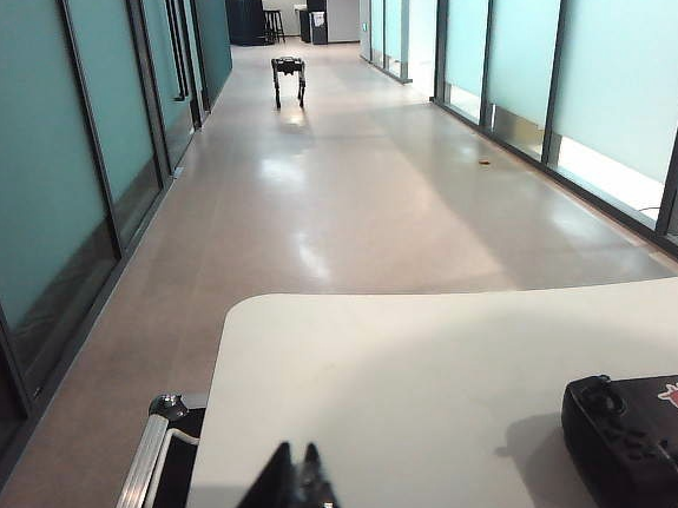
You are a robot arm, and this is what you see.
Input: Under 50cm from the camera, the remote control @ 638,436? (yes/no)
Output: yes
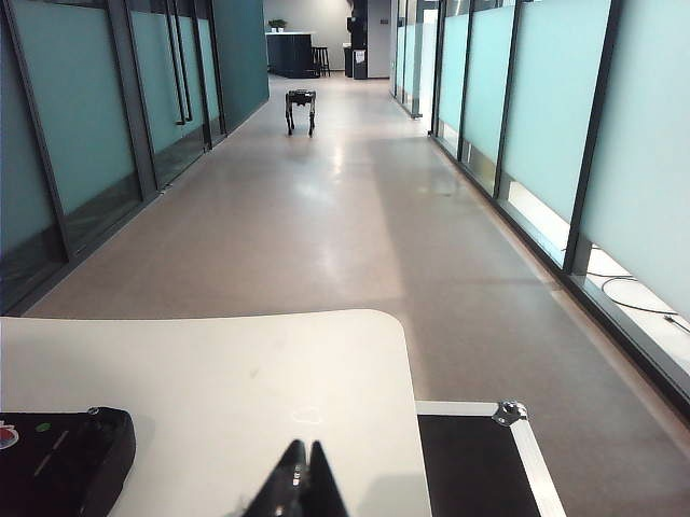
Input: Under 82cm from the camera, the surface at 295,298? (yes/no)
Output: no
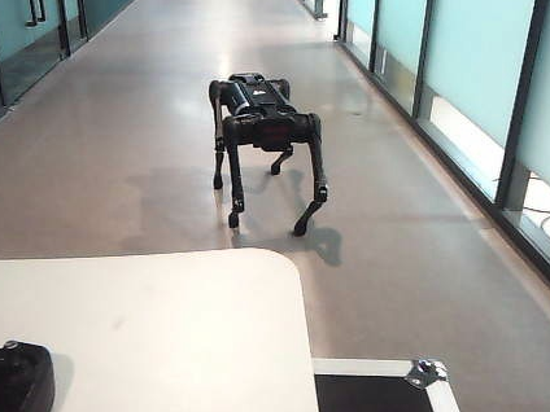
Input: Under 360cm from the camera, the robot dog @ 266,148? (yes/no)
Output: yes
